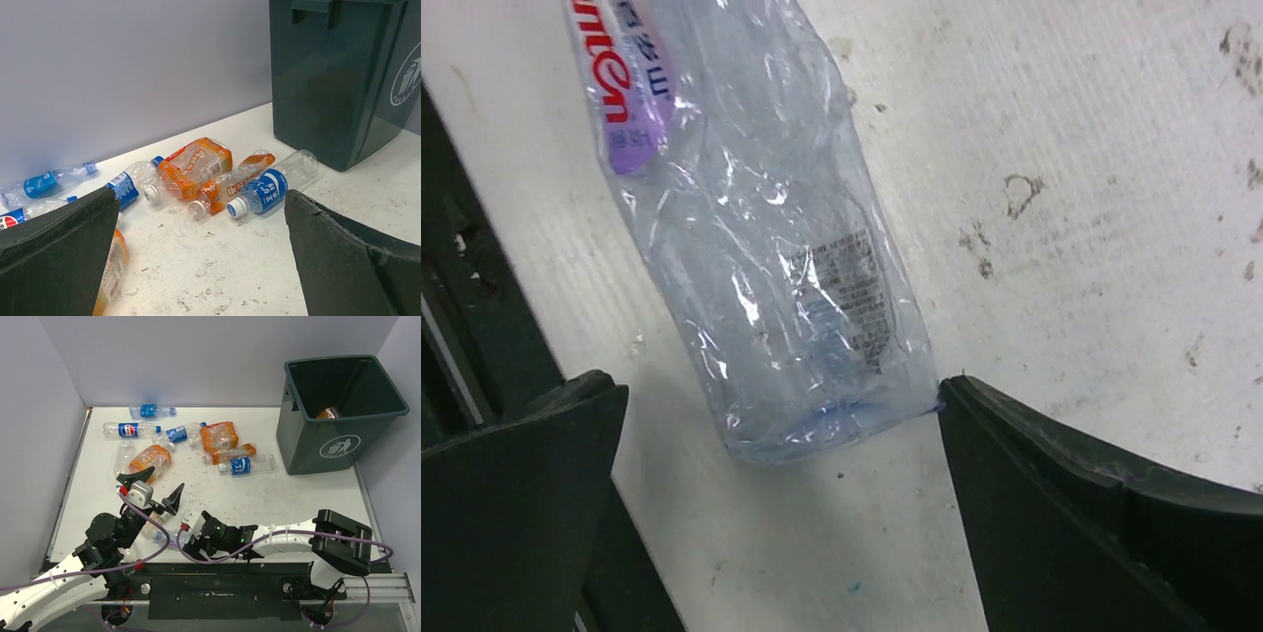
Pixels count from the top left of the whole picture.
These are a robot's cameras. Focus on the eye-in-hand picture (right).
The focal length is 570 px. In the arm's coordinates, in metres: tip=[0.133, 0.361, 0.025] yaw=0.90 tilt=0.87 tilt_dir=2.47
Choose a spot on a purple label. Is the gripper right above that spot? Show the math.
Purple label: pixel (635, 111)
Where the gripper would land: (779, 384)
Gap right in the picture ~ -0.036 m
Gap up in the picture ~ 0.068 m
Picture right, in the arm's axes = (cos(yaw), sin(yaw)) = (cos(0.90), sin(0.90)) = (0.622, 0.783)
Picture up, in the arm's axes = (-sin(yaw), cos(yaw)) = (-0.783, 0.622)
Move = gap right * picture right + gap up * picture up = -0.036 * (0.622, 0.783) + 0.068 * (-0.783, 0.622) = (-0.076, 0.014) m
New position = tip + move = (0.133, 0.361) + (-0.076, 0.014) = (0.057, 0.375) m
Length of the move = sqrt((-0.076)**2 + 0.014**2) = 0.077 m
Lined up (within 0.02 m)? 0.077 >= 0.02, so no
